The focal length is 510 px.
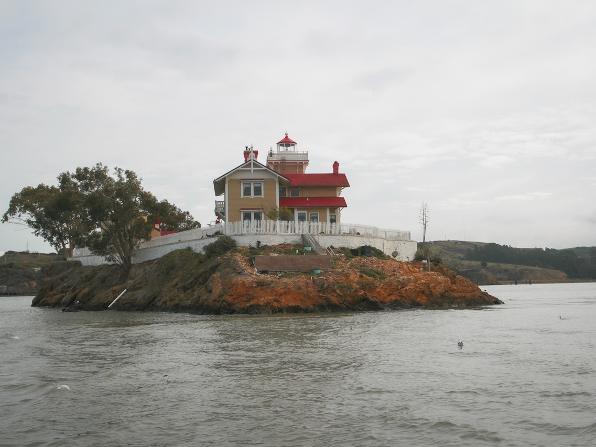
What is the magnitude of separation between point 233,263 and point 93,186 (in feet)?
63.0

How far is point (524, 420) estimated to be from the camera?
330 inches

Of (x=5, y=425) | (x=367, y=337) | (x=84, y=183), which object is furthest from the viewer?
(x=84, y=183)

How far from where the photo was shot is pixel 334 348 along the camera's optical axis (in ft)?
51.9

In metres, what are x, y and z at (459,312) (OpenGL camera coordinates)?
(9.33, -5.14, -29.53)

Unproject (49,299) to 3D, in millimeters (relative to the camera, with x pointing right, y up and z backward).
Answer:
(-25221, -7707, -51918)

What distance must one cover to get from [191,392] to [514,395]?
6.45 metres

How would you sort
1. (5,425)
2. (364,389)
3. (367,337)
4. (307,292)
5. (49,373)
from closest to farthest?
(5,425) → (364,389) → (49,373) → (367,337) → (307,292)

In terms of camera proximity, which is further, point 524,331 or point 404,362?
point 524,331

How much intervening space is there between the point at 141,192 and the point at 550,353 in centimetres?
3511

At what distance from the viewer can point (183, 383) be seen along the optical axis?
11485mm

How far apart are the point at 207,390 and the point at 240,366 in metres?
2.54

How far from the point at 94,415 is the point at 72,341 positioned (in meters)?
11.3

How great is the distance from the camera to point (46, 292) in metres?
54.4

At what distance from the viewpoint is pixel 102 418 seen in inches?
349

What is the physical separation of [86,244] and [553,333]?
3703 cm

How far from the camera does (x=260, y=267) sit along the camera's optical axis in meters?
32.8

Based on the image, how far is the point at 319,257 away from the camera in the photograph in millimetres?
33561

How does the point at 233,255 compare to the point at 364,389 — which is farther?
the point at 233,255

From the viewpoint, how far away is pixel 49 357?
15.5 m

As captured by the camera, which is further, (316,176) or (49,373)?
(316,176)

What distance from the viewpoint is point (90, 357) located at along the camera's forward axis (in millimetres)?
15120

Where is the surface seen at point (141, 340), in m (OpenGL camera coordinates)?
(-5.76, -4.32, -18.91)
